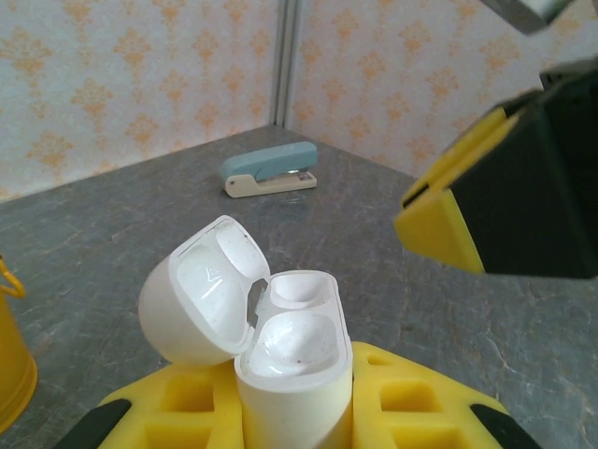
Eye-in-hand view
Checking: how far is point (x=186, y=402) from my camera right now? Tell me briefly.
Close to 2.7in.
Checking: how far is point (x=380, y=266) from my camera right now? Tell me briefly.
Close to 17.2in.
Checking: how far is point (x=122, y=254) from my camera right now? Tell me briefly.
Close to 15.7in.
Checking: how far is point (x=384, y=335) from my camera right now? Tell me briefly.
Close to 13.7in.
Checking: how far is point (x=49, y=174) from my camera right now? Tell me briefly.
Close to 20.5in.
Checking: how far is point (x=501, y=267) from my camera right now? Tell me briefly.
Close to 5.2in.
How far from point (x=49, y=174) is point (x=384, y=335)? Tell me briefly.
About 19.7in.
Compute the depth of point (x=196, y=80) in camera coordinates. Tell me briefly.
Looks like 26.0in.
